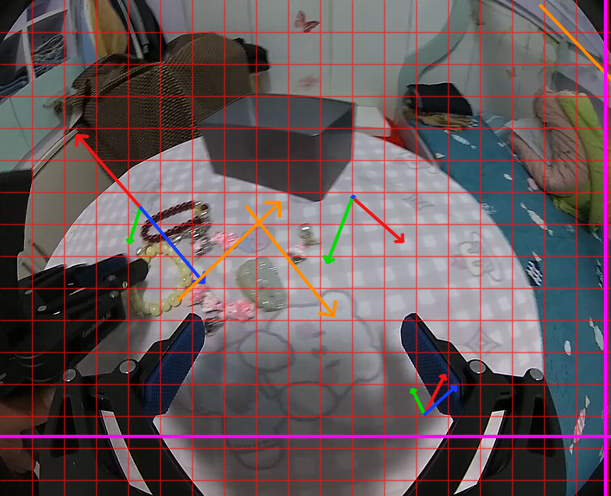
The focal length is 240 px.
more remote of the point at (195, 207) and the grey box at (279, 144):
The point at (195, 207)
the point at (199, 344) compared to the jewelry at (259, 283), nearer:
The point at (199, 344)
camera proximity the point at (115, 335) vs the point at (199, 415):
The point at (199, 415)
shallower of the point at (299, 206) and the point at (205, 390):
The point at (205, 390)
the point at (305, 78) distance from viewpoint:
106.4 cm
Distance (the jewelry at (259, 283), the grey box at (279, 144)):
11.4 cm
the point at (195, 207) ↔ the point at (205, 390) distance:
17.3 cm
